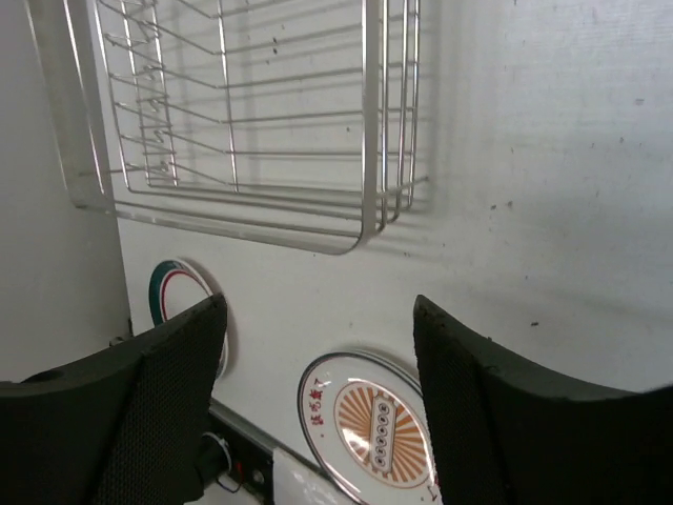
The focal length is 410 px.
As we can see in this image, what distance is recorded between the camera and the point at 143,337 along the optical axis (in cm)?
10.3

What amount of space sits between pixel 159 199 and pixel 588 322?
50.9 centimetres

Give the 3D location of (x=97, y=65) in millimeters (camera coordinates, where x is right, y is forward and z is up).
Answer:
(-337, 572, 271)

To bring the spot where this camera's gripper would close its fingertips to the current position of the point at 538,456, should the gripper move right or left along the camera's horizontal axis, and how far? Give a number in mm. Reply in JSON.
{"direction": "right", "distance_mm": 36}

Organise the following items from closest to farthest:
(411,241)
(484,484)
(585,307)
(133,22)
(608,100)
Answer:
1. (484,484)
2. (608,100)
3. (585,307)
4. (411,241)
5. (133,22)

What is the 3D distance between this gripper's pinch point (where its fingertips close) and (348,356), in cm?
25.8

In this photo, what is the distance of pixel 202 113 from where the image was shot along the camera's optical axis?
17.87 inches

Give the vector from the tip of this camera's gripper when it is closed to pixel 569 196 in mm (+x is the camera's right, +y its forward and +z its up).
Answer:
(155, 111, 57)

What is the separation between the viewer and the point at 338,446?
0.450m

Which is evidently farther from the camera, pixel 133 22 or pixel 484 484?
pixel 133 22

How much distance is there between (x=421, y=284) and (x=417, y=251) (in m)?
0.028

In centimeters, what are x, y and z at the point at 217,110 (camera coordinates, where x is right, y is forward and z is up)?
(-12.8, 43.8, 15.8)

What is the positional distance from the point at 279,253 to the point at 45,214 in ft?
1.450

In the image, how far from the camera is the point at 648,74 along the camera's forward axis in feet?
0.732

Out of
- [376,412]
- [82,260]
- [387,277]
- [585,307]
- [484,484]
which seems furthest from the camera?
[82,260]

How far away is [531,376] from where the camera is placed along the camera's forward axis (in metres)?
0.079

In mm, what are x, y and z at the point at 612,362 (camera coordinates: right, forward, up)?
(182, 269, -68)

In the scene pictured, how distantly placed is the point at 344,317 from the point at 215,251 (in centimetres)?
19.9

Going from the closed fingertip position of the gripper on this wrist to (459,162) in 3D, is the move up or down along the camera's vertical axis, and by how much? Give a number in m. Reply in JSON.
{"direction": "up", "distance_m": 0.086}

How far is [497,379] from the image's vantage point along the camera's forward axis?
7.7 centimetres

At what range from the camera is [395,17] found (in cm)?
29.8

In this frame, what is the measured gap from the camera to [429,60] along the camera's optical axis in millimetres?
292

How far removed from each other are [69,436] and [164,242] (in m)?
0.550

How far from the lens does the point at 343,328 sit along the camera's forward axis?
40.7 centimetres

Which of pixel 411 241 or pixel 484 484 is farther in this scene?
pixel 411 241

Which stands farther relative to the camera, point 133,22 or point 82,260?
point 82,260

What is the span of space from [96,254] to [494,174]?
68.0 centimetres
